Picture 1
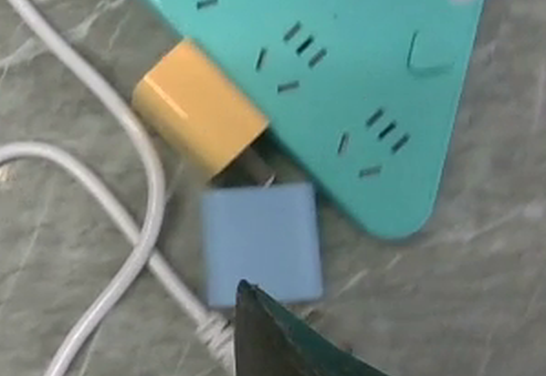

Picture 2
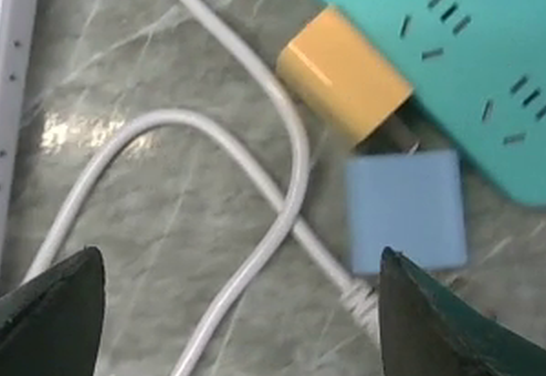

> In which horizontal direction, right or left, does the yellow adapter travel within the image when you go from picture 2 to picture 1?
left
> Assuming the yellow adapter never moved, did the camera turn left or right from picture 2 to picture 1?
right
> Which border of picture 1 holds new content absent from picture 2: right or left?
right
